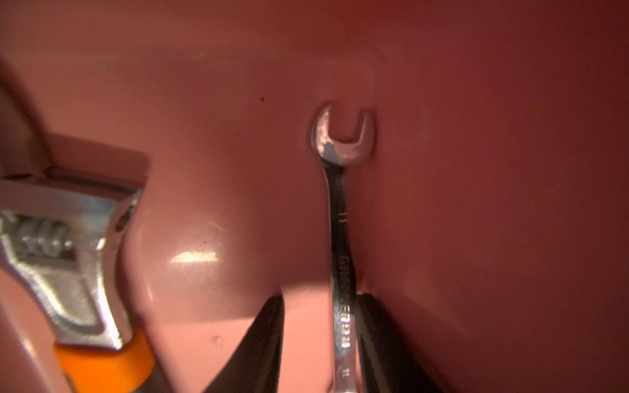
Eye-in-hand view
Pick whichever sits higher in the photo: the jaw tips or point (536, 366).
the jaw tips

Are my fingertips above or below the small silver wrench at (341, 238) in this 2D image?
below

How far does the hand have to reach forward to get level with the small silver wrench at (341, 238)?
0.7 centimeters

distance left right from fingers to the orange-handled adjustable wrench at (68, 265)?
left: 7.5 centimeters

